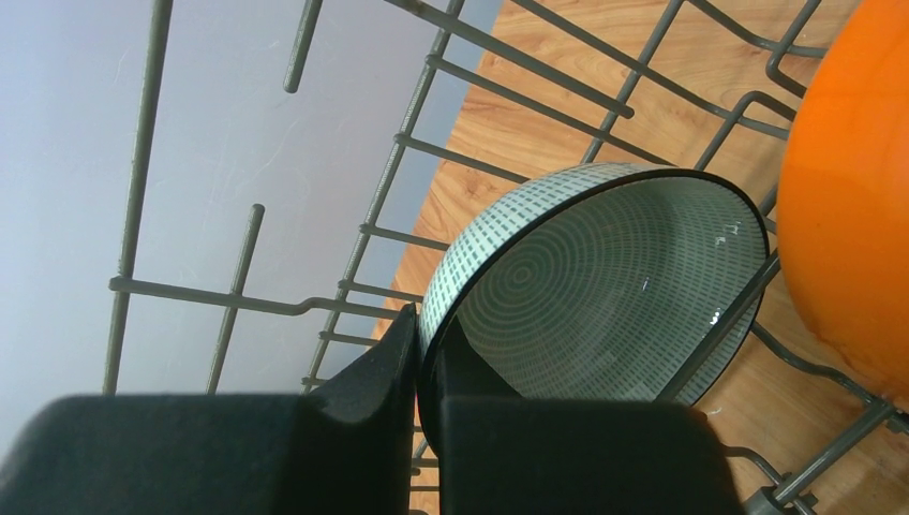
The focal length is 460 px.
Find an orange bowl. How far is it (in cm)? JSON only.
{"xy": [844, 181], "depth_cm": 7.5}
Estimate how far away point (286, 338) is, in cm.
67.3
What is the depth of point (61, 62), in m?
0.465
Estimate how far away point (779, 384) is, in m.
0.188
